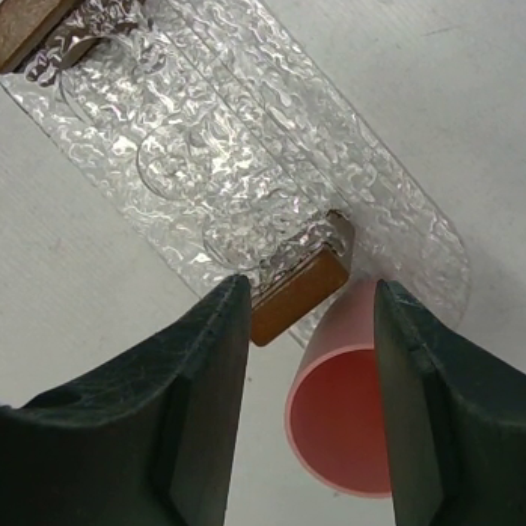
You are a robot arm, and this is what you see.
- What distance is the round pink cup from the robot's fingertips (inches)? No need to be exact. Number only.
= 7
